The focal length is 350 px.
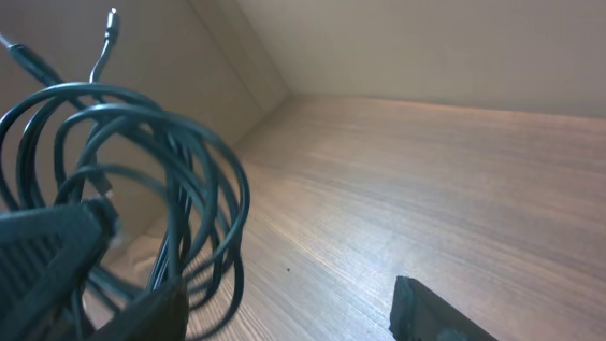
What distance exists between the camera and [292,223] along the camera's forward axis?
64.5 cm

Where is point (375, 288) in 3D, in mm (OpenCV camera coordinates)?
(97, 157, 467)

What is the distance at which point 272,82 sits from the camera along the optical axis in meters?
1.025

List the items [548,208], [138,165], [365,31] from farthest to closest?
1. [138,165]
2. [365,31]
3. [548,208]

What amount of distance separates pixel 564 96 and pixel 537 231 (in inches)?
8.87

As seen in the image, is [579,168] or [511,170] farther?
[511,170]

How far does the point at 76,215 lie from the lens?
127mm

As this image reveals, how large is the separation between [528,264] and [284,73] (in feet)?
2.629

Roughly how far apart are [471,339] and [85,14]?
947 mm

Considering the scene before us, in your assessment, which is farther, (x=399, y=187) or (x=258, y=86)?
(x=258, y=86)

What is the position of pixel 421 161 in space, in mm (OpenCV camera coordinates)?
(200, -15, 592)

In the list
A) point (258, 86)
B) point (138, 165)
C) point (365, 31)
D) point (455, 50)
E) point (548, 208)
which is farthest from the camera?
point (258, 86)

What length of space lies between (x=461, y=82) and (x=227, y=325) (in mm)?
567

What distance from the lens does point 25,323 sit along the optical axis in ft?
0.411

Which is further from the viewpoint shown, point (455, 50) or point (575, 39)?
point (455, 50)

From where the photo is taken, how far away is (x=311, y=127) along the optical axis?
2.841 ft

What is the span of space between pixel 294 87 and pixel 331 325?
29.26 inches

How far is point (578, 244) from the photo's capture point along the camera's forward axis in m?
0.384

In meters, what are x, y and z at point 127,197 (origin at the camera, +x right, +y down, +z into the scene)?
(-0.449, 0.069, 0.878)

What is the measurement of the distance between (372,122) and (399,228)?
0.301 m

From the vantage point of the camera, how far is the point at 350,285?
49.0 centimetres

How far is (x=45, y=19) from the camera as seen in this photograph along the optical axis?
2.377 feet

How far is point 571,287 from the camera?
359mm
